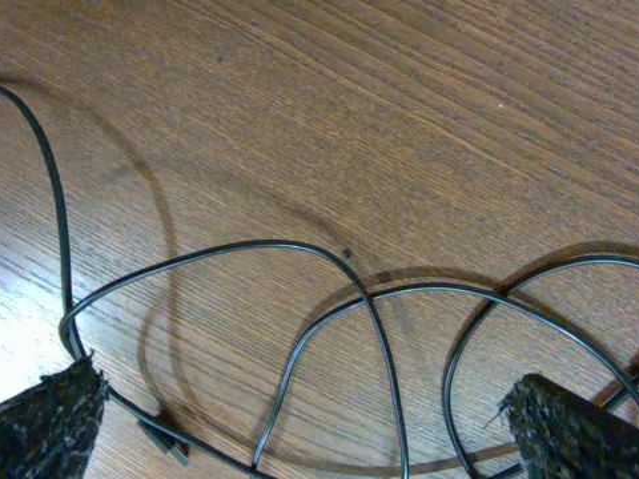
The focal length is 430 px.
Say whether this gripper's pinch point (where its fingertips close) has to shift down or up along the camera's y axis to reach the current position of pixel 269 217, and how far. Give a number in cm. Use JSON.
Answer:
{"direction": "up", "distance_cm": 4.4}

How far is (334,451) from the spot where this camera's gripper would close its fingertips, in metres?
0.143

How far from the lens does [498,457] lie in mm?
204

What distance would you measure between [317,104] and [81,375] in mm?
151

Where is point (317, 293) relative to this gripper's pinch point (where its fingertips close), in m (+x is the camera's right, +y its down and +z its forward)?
(0.001, -0.008, 0.113)

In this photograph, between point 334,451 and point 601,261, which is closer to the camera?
point 601,261

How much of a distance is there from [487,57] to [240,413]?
206mm

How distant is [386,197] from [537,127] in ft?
0.230

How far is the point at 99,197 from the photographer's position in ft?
0.722

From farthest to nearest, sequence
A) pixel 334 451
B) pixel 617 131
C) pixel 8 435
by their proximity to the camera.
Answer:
1. pixel 334 451
2. pixel 617 131
3. pixel 8 435

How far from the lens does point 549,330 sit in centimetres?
19.3

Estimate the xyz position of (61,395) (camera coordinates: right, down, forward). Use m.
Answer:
(-0.047, 0.029, 0.078)

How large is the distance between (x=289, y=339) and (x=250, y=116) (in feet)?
0.359

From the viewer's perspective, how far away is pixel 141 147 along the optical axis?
8.40 inches

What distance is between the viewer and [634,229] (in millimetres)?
183

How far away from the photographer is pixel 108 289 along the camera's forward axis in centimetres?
22.3

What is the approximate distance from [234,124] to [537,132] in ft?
0.443

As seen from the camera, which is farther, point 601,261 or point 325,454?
point 325,454

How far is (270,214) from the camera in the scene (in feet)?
0.680

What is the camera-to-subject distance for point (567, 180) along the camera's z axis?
0.606 feet

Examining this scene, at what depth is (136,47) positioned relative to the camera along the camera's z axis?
207mm

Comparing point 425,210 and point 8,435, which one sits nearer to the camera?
point 8,435

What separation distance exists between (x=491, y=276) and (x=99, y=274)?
0.196 meters

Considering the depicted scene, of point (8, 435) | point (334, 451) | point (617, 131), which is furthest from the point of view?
point (334, 451)

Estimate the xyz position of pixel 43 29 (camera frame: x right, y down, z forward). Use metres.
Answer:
(-0.139, -0.105, 0.214)

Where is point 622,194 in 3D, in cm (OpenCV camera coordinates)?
(12.8, -1.9, 18.2)

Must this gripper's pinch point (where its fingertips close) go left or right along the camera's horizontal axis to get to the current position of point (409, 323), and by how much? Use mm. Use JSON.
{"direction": "right", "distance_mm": 44}
